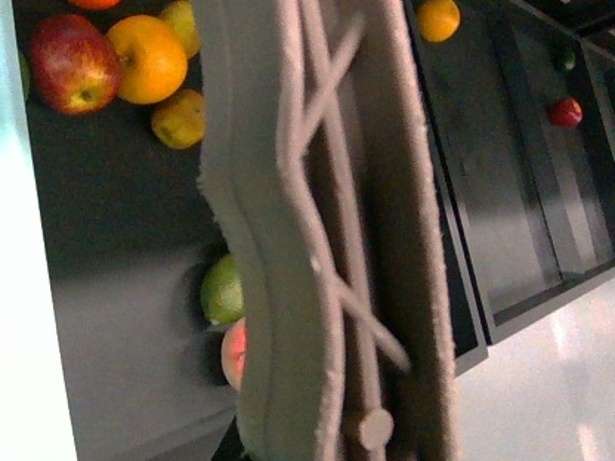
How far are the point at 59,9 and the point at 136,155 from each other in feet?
0.48

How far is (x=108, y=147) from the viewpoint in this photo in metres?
0.54

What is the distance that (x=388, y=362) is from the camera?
0.07 metres

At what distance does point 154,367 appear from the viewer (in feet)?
1.71

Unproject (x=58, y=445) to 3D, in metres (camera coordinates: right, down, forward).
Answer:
(-0.098, 0.085, 0.222)

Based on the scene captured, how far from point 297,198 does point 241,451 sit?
34 mm

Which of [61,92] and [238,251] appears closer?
[238,251]

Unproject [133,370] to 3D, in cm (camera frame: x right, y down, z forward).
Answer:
(-15.2, 12.3, 50.4)

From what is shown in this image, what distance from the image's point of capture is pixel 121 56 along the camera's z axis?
1.689ft

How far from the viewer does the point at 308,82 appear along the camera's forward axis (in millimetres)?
66

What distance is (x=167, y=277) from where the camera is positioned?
555 mm

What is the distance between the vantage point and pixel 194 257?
23.00 inches

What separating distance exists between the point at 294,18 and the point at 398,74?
14mm

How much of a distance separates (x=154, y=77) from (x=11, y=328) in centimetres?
35.9

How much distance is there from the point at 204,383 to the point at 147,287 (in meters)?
0.11

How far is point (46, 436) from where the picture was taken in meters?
0.22

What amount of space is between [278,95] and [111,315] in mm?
476

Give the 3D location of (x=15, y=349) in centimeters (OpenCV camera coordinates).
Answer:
(-11.3, 4.6, 21.8)

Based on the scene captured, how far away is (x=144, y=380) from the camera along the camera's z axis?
50.9 cm
